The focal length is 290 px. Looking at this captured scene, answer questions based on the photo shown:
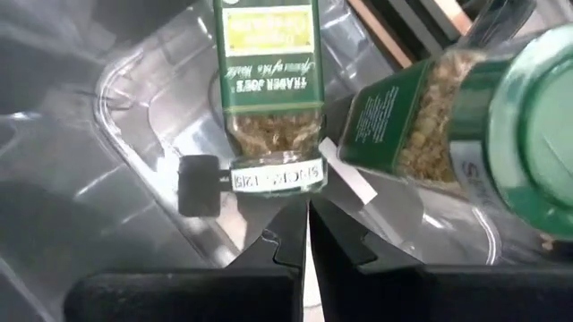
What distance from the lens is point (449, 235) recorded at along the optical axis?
0.570 ft

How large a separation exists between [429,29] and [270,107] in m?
0.101

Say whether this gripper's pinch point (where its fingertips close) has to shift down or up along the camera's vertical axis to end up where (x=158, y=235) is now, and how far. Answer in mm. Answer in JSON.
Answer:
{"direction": "down", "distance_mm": 25}

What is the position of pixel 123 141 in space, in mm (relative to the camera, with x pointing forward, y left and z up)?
(158, 89, 9)

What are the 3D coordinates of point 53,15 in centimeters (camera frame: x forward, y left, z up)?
(15.3, 12.4, 7.6)

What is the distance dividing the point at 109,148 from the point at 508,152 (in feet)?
0.570

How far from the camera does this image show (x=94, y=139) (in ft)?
0.519

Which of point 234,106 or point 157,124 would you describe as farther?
point 157,124

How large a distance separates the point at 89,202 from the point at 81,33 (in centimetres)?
9.2

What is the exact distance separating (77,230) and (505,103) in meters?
0.197

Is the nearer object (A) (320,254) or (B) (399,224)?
(A) (320,254)

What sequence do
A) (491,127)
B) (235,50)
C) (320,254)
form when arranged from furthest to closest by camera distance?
(235,50) → (320,254) → (491,127)

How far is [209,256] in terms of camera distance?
16.5 centimetres

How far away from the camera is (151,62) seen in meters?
0.158

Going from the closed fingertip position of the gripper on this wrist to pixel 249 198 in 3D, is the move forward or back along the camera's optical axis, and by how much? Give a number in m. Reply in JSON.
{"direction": "forward", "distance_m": 0.054}

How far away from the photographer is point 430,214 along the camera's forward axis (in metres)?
0.172

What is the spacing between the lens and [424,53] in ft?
0.514

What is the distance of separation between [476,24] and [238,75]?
12.7 cm

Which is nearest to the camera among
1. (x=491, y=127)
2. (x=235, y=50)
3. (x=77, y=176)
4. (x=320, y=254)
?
(x=491, y=127)

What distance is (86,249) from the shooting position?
0.161m

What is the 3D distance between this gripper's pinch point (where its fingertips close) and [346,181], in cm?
6.3

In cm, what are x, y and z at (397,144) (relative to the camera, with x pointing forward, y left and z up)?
(9.7, -3.7, 0.5)

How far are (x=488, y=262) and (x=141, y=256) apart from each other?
0.680 feet

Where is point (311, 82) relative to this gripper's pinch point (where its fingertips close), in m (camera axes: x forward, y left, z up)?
(0.010, 0.000, 0.049)

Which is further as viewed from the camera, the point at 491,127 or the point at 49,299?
the point at 49,299

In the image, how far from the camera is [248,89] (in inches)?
4.59

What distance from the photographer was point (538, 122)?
0.197 ft
